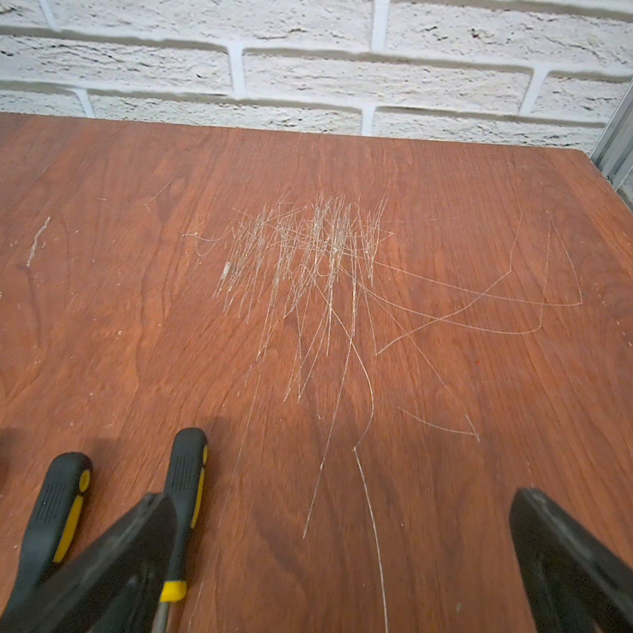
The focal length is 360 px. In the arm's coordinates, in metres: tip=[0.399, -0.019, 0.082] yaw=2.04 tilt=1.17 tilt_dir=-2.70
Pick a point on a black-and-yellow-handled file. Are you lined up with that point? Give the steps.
Black-and-yellow-handled file: pixel (54, 519)
Spot straight below the gripper: (338, 557)
Error right in the picture: about -0.110 m
Error up in the picture: about 0.007 m
Picture right, in the arm's axes = (cos(yaw), sin(yaw)) = (cos(2.04), sin(2.04)) = (-0.452, 0.892)
Picture up, in the arm's axes = (-sin(yaw), cos(yaw)) = (-0.892, -0.452)
Move = error right * picture right + error up * picture up = -0.110 * (-0.452, 0.892) + 0.007 * (-0.892, -0.452) = (0.043, -0.101) m
Goal = tip + move = (0.399, -0.019) + (0.043, -0.101) = (0.442, -0.120) m
Length of the move = sqrt(0.043^2 + (-0.101)^2) = 0.110 m
Lined up (within 0.02 m)? 0.110 >= 0.02, so no
